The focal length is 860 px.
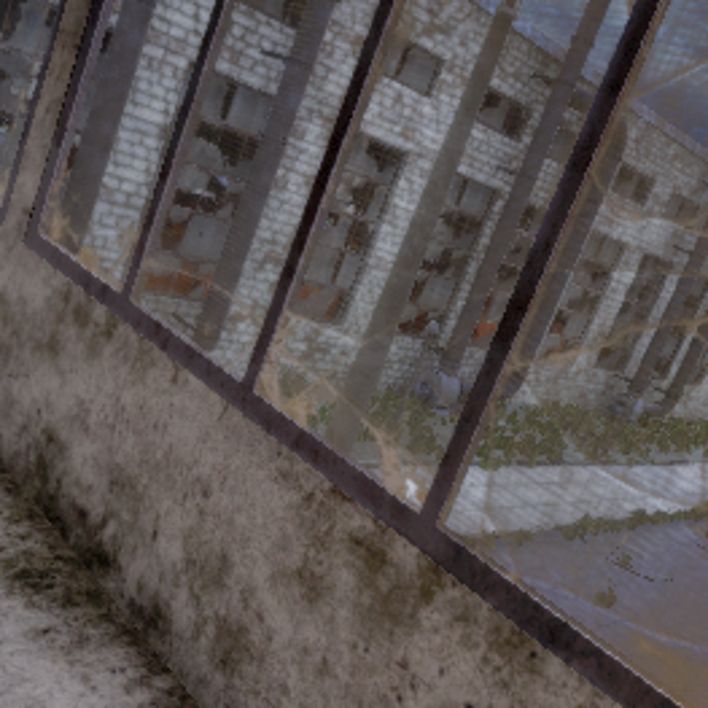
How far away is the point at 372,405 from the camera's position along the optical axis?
24.1 metres

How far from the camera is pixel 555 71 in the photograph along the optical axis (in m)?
26.0

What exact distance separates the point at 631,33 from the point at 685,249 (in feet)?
124

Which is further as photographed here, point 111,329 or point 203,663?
point 111,329

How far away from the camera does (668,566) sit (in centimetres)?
2071

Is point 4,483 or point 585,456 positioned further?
point 585,456

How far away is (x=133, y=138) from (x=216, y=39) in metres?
15.9

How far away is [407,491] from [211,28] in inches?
663

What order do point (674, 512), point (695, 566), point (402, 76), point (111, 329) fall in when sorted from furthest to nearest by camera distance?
point (402, 76) > point (674, 512) > point (695, 566) > point (111, 329)

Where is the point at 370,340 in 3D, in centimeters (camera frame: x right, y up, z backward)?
(21, 18, -1173)

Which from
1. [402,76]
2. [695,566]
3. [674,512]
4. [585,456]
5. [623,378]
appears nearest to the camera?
[695,566]

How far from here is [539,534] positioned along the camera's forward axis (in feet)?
63.9

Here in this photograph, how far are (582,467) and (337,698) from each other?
2585 cm

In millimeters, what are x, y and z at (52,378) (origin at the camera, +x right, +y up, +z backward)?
(-1113, -91, -3146)

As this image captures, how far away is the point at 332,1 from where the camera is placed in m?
18.0

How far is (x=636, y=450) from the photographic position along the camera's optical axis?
31965mm

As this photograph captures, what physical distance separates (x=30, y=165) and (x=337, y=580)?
2218 millimetres

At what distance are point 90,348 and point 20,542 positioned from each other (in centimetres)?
69

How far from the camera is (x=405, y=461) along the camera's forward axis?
20405 millimetres

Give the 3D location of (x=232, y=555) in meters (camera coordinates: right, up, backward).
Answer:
(-0.34, -0.57, -2.40)

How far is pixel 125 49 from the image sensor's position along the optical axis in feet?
50.7

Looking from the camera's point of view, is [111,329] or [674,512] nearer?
[111,329]

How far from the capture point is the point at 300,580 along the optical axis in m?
2.22
